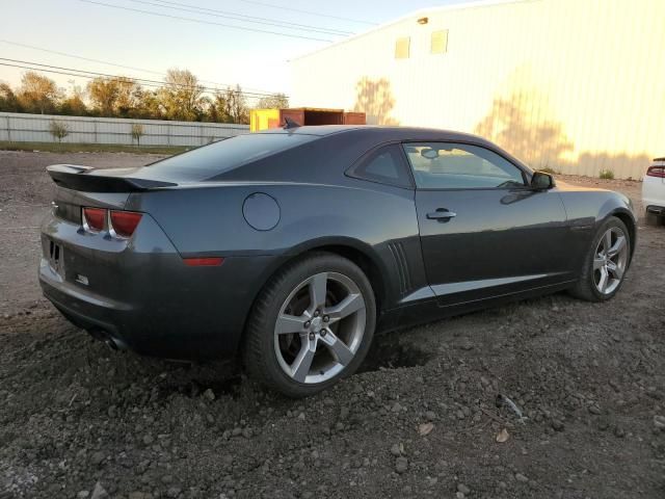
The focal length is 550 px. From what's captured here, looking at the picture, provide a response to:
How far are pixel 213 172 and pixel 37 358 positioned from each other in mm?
1583

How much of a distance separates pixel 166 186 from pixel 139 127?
4737cm

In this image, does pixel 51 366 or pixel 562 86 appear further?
pixel 562 86

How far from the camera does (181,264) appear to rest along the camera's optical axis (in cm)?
246

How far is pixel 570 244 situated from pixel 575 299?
617 mm

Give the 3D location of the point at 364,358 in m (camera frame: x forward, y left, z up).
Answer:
(3.23, -0.19, -0.64)

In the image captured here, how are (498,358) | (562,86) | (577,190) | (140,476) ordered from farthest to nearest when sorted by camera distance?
(562,86) > (577,190) > (498,358) > (140,476)

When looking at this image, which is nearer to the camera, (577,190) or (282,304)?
(282,304)

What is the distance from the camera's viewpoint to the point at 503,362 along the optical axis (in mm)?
3377

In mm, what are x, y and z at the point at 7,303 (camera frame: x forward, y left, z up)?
(4375, 2574, -424)

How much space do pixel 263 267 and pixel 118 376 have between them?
1.16 m

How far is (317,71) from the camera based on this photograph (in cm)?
3581

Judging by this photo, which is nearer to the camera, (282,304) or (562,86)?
(282,304)

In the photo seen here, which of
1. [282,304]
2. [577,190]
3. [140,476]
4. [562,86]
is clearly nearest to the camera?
[140,476]

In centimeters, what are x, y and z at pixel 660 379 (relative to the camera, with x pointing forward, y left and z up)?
(324, -193, -77)

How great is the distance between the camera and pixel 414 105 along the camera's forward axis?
89.7ft

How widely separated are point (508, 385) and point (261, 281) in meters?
1.55

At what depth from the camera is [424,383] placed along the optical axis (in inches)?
122

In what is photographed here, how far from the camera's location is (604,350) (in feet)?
11.7

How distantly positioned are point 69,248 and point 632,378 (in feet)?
10.5

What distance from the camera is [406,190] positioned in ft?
10.8

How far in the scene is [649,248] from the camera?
6.74 meters

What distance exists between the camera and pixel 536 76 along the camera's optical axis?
70.3 feet
